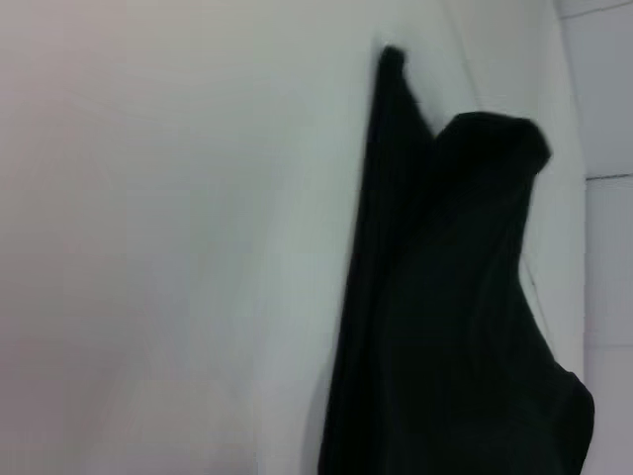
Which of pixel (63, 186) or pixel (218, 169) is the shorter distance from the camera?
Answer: Of pixel (63, 186) and pixel (218, 169), the lower depth value goes to pixel (63, 186).
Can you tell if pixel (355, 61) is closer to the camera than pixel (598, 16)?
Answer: yes
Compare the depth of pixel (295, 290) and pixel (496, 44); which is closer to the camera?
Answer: Out of pixel (295, 290) and pixel (496, 44), closest to the camera is pixel (295, 290).
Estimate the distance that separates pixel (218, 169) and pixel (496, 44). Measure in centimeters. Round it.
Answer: The distance separating pixel (218, 169) and pixel (496, 44) is roughly 44cm.
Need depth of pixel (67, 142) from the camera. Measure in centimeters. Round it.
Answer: The camera is separated from pixel (67, 142) by 13cm.
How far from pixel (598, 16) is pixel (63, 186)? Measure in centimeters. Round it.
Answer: The straight-line distance between pixel (63, 186) and pixel (598, 16) is 106cm.
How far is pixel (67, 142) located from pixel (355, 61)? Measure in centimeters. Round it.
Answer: The distance of pixel (67, 142) from pixel (355, 61) is about 17cm.
